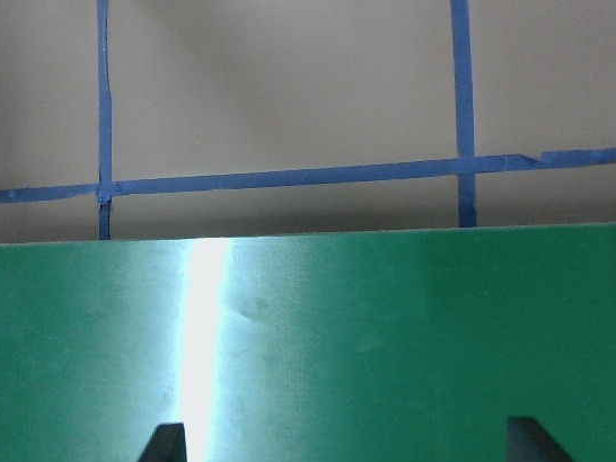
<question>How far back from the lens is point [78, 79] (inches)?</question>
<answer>14.6</answer>
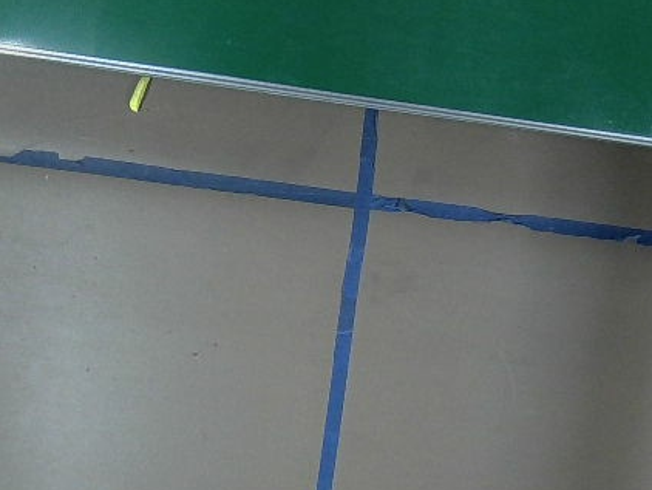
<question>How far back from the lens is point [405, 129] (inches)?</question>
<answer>18.1</answer>
